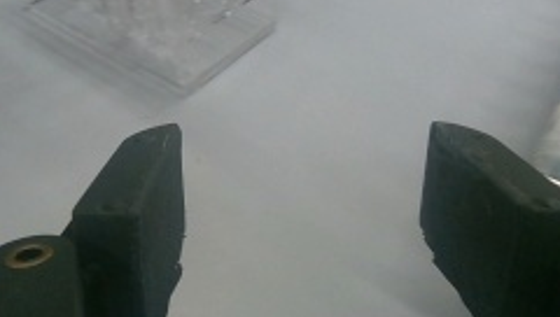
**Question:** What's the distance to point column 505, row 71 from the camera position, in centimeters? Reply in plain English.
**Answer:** Seen from the camera, point column 505, row 71 lies at a depth of 28.6 centimeters.

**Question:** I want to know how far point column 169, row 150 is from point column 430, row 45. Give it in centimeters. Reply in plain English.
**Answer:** The Euclidean distance from point column 169, row 150 to point column 430, row 45 measures 24.4 centimeters.

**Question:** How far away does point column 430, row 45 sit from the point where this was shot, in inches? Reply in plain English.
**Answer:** Point column 430, row 45 appears at a camera distance of 11.9 inches.

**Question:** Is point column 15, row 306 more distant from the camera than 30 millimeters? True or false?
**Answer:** true

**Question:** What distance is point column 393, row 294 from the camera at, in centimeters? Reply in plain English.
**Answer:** Point column 393, row 294 is at a depth of 19.7 centimeters.

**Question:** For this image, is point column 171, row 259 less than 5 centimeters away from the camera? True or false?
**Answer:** false

